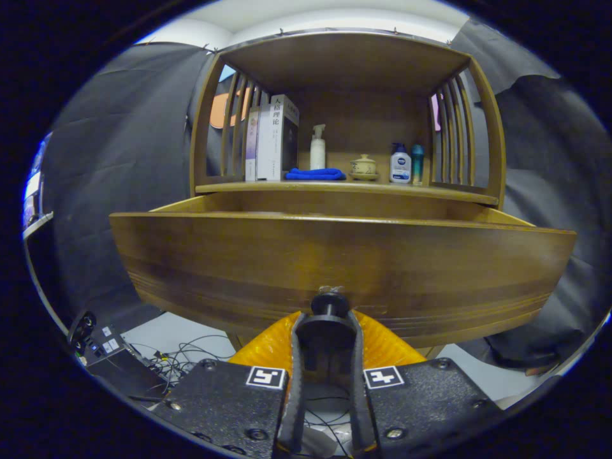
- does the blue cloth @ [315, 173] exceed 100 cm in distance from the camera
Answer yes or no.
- no
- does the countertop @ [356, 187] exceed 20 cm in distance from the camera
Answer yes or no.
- yes
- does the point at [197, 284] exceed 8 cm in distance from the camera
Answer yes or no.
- yes
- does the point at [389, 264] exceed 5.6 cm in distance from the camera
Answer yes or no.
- yes
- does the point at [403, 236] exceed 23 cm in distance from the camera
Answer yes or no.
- no
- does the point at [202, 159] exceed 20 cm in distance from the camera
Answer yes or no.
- yes
